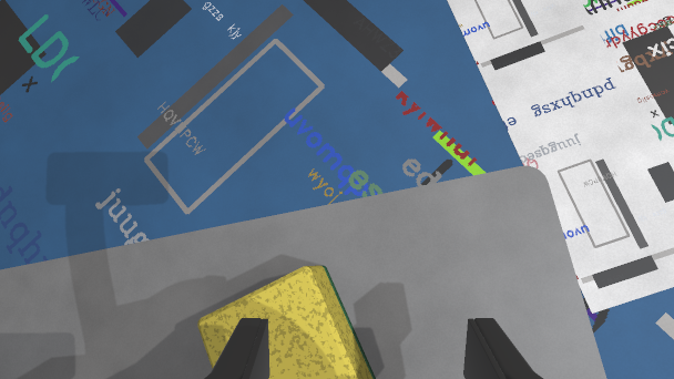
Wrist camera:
- What left-right and up-down translation of the end effector aligns it with the sponge at (306, 358), leaving depth alone?
- Shift 25 millimeters to the left and 22 millimeters down.
- Is the gap between the fingertips and the sheet of paper at (593, 71) smaller than 120 millimeters? Yes or no?
- No.
- Where does the spot at pixel (667, 78) sit laterally compared with the fingertips?
- It comes to 161 millimeters to the right.
- how far is the sponge at (306, 358) in front of gripper along the direction its pointing
- 24 millimeters forward.
- I need the approach-axis distance from the fingertips to the spot at pixel (667, 78).
- Still 83 millimeters.
